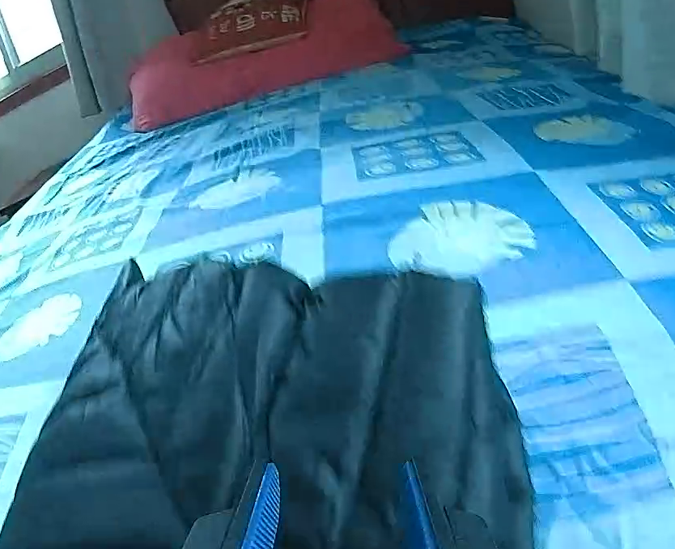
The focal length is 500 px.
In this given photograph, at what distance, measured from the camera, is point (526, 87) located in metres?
0.853

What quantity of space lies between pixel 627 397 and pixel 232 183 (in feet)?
2.003

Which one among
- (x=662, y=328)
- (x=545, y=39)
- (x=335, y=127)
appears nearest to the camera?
(x=662, y=328)

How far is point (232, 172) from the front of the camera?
77.8cm

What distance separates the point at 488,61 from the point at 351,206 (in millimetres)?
759

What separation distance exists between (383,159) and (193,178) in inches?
13.35

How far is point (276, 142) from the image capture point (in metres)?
0.851

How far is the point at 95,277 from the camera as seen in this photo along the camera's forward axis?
1.973ft

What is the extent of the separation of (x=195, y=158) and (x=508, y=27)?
1069 millimetres

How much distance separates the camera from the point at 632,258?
0.377 meters

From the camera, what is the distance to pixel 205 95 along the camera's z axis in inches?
51.54

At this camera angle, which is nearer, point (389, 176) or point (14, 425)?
point (14, 425)

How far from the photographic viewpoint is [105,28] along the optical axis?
4.973 ft

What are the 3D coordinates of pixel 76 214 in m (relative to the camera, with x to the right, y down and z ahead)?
(-0.503, -0.131, 0.876)

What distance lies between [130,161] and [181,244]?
604 mm

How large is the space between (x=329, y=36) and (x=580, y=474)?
4.379 feet

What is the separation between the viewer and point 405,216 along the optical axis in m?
0.519

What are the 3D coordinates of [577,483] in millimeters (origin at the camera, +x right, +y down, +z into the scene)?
(133, 110, 234)

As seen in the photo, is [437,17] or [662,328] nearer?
[662,328]

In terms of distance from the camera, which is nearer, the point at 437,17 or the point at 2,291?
the point at 2,291

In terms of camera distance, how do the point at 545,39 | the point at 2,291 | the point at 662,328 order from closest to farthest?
the point at 662,328 → the point at 2,291 → the point at 545,39

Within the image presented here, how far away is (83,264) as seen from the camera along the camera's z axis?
2.132ft

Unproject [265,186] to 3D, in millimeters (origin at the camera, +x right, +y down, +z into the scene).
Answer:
(-98, -123, 684)
